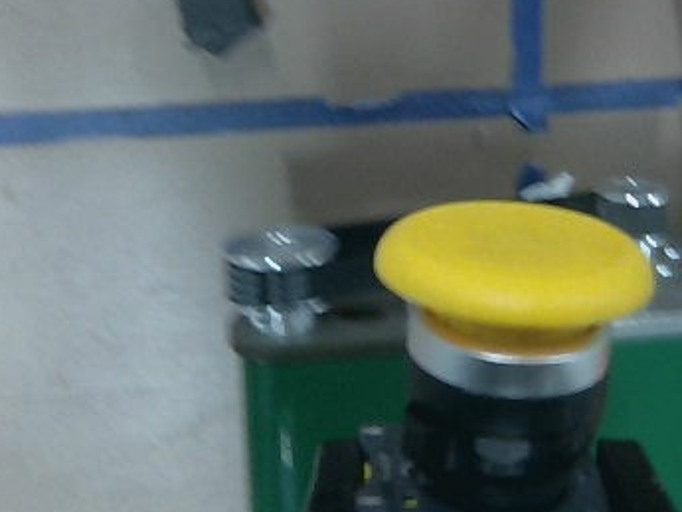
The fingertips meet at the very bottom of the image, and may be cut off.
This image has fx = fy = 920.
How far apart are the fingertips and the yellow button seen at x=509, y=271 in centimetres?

5.7

